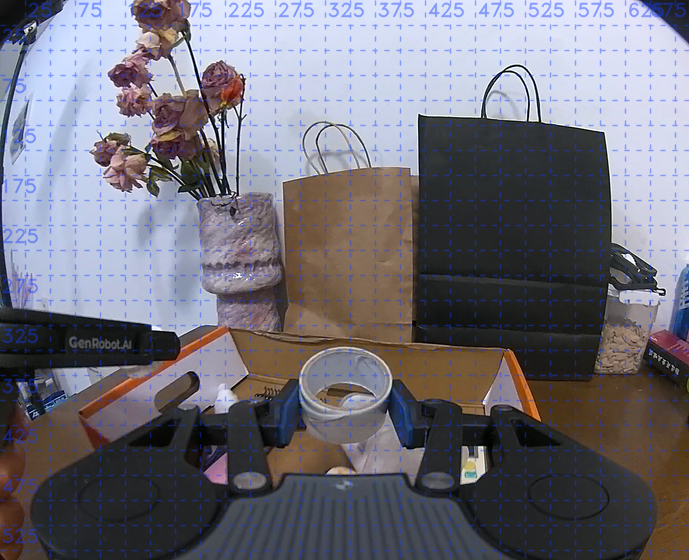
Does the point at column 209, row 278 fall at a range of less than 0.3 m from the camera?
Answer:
No
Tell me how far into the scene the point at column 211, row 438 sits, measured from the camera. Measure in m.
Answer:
~0.087 m
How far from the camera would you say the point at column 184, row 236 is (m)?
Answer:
~0.608 m
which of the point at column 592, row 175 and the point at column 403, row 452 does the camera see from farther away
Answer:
The point at column 592, row 175
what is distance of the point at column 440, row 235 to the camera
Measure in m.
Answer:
~0.356 m
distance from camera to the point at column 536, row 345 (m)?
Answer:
~0.346 m
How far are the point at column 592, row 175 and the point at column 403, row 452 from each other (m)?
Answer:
~0.370 m
